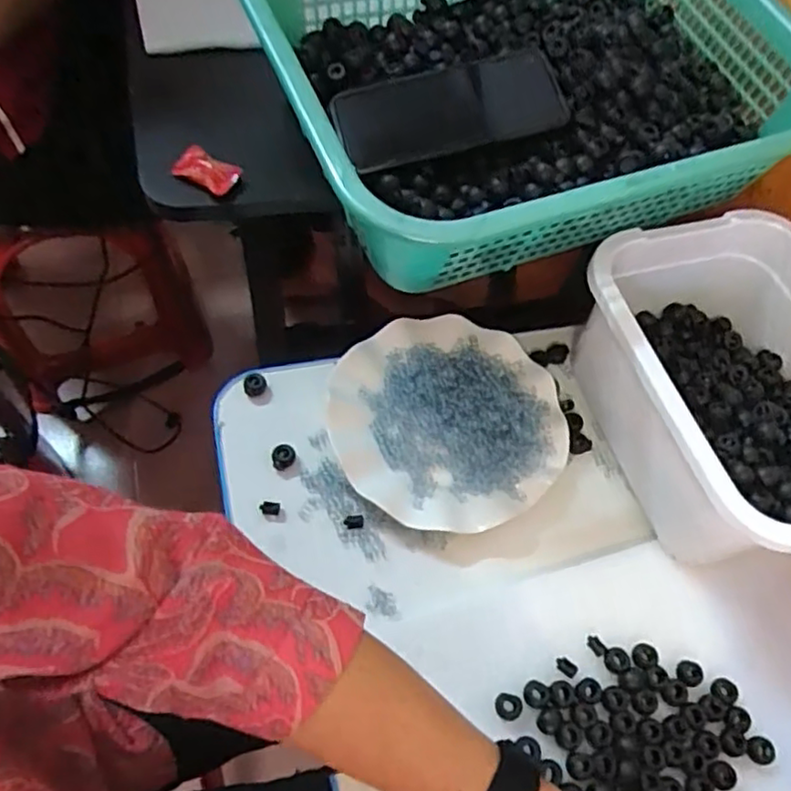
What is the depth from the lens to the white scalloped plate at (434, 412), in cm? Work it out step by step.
Edges: (326, 426), (569, 426)
Physical size parallel to the image plane ≈ 19.1 cm
Apparent size = 569 − 326 = 243 px
Focal length ≈ 650 px
Distance from the camera = focal length × physical size / apparent size = 650 × 19.1 / 243 = 51.1 cm
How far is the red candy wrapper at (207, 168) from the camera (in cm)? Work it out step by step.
Edges: (179, 157), (235, 188)
Physical size parallel to the image plane ≈ 4.7 cm
Apparent size = √((235 − 179)² + (188 − 157)²) = 64 px
Distance from the camera = focal length × physical size / apparent size = 650 × 4.7 / 64 = 47.7 cm
